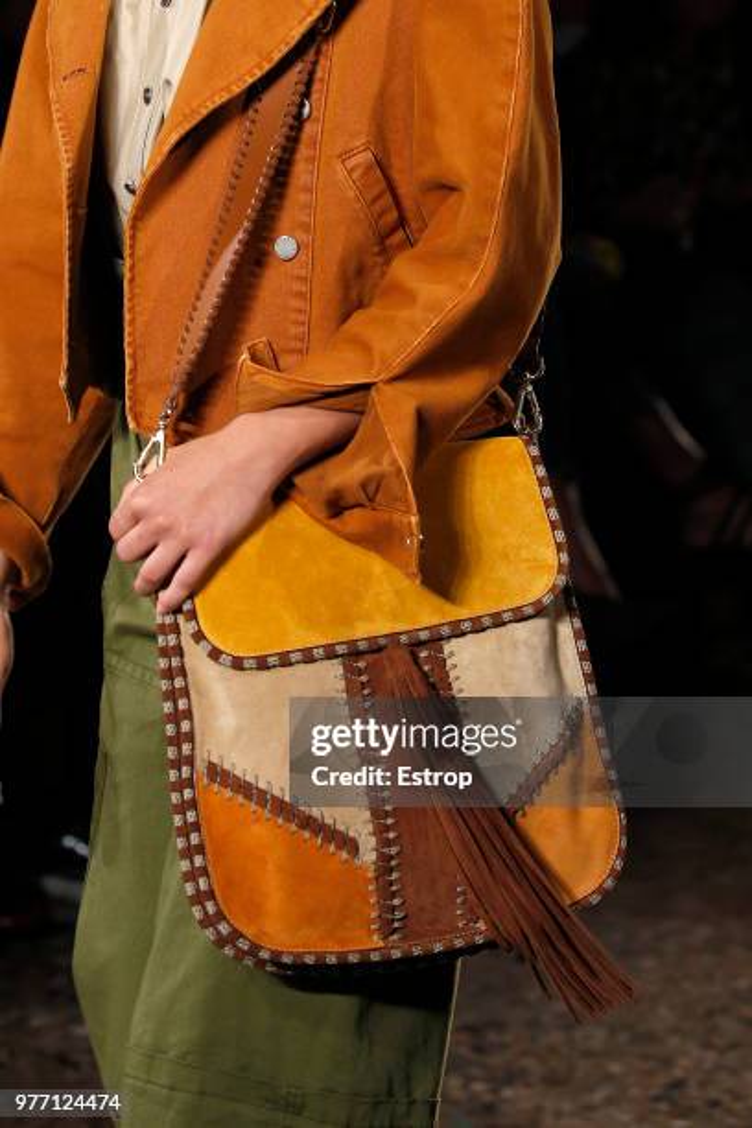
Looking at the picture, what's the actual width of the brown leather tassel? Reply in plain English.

It's about 0.05 m across.

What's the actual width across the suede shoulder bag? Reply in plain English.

About 0.30 m, judging by the image.

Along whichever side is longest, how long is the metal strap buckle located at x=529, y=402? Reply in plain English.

That's around 0.06 m.

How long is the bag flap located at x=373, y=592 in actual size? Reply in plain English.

0.27 m or so.

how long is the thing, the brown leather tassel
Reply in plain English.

close to 0.29 m

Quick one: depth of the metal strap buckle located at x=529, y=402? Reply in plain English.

Maybe 2.25 m.

